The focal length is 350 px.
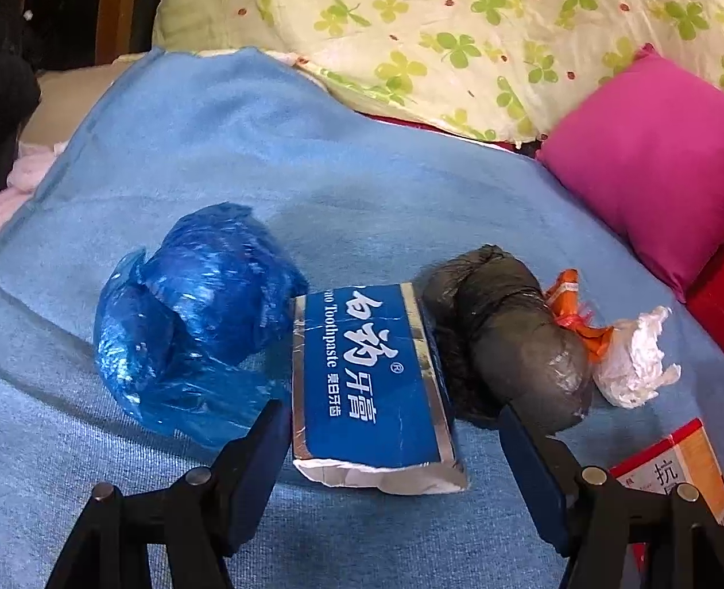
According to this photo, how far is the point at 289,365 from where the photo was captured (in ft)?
0.53

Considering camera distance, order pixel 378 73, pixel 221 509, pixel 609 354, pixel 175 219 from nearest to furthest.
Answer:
pixel 221 509 → pixel 609 354 → pixel 175 219 → pixel 378 73

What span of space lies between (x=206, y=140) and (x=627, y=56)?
75.5 centimetres

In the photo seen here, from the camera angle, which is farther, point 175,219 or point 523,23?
point 523,23

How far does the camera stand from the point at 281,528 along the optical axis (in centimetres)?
11.0

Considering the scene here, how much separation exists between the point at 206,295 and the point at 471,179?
0.33 metres

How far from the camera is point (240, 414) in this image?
0.12 meters

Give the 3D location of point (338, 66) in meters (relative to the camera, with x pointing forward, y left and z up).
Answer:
(0.532, 0.050, 0.406)

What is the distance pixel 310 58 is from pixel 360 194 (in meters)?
0.43

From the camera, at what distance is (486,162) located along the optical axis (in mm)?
437

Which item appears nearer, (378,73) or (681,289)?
(681,289)

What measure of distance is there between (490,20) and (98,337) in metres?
0.88

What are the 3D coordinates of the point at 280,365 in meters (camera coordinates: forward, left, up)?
(0.160, 0.039, -0.033)

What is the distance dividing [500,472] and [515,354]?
5.8cm

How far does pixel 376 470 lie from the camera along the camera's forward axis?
0.10 m

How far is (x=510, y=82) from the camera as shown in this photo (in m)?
0.62

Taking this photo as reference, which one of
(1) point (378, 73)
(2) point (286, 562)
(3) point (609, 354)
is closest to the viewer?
(2) point (286, 562)

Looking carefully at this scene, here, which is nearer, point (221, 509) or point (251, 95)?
point (221, 509)

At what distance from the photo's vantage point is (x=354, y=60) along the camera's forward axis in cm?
53.3

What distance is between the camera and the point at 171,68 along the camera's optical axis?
1.074 feet

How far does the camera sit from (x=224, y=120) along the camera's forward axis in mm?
337

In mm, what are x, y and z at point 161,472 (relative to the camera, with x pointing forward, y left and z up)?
(112, 83, -69)

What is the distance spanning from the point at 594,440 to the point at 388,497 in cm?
12.3
